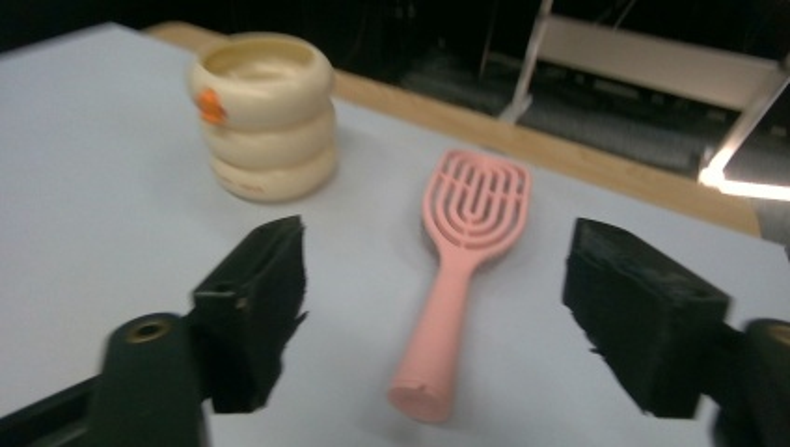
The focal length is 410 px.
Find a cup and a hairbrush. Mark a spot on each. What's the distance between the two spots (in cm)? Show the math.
Cup: pixel (265, 116), depth ≈ 26.6 cm
Hairbrush: pixel (461, 270), depth ≈ 25.5 cm
Offset across the image ≈ 16.1 cm
Depth offset = 26.6 - 25.5 = 1.1 cm
Distance = sqrt(offset across the image^2 + depth offset^2) = sqrt(16.1^2 + 1.1^2) = 16.1 cm
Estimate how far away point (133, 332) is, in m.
0.07
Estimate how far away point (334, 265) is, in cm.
28.2
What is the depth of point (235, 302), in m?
0.07
